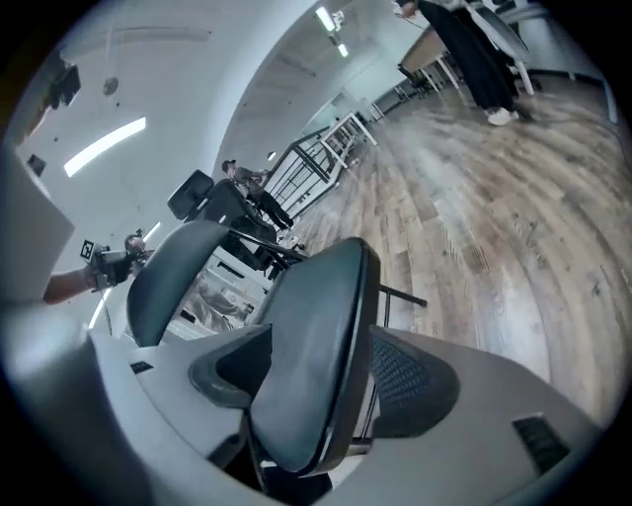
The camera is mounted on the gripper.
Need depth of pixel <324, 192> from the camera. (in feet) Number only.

8.3

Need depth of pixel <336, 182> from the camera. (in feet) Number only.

7.9

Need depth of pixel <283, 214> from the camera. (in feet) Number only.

8.3

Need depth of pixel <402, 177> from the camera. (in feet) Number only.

3.4

